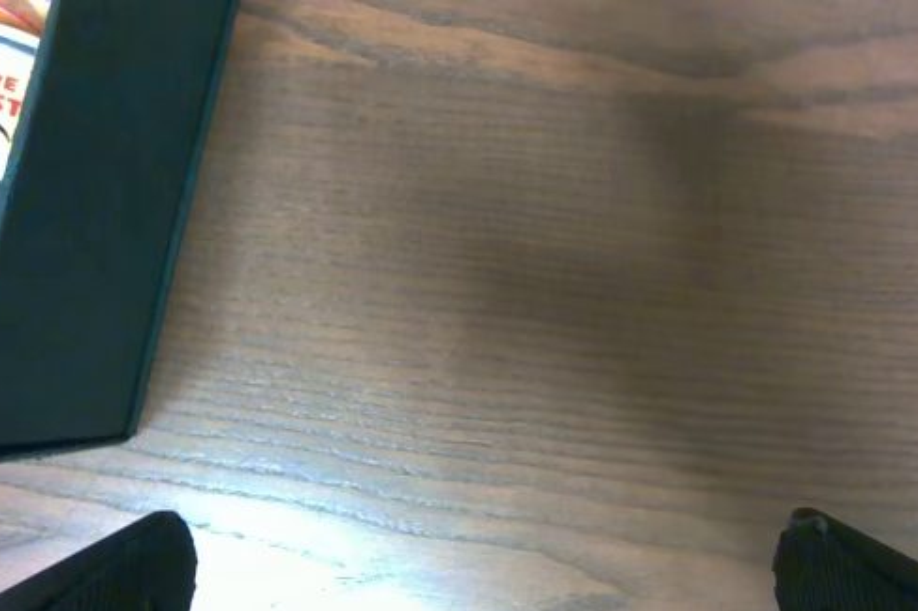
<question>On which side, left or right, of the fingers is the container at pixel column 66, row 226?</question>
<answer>left</answer>
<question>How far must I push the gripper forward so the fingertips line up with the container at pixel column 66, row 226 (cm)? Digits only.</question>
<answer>8.6</answer>
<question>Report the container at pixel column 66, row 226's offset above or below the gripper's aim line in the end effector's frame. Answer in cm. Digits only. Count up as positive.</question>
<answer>3.1</answer>
